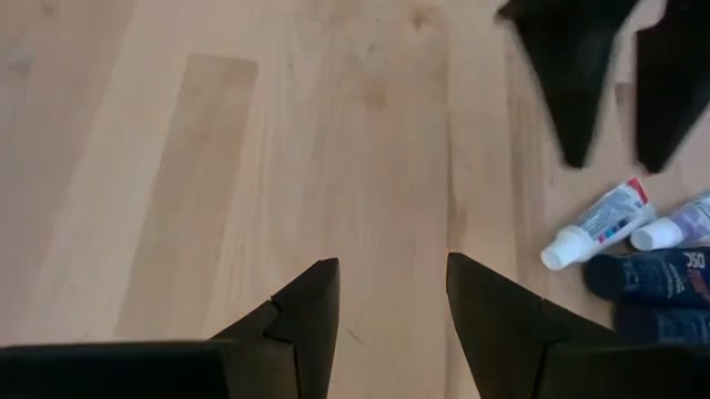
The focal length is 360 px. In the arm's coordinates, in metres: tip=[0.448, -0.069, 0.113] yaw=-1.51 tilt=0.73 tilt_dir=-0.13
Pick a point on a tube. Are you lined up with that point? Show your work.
Tube: pixel (622, 211)
Where the gripper would land if lowered straight down: (345, 301)
Gap right in the picture ≈ 0.183 m
Gap up in the picture ≈ 0.058 m
Picture right, in the arm's axes = (cos(yaw), sin(yaw)) = (cos(-1.51), sin(-1.51)) = (0.061, -0.998)
Picture up, in the arm's axes = (-sin(yaw), cos(yaw)) = (0.998, 0.061)
Move = gap right × picture right + gap up × picture up = 0.183 × (0.061, -0.998) + 0.058 × (0.998, 0.061) = (0.069, -0.179) m
New position = tip + move = (0.448, -0.069) + (0.069, -0.179) = (0.517, -0.248) m
Distance to move = √(0.069² + (-0.179)²) = 0.192 m
Lined up (within 0.02 m)? 0.192 ≥ 0.02, so no
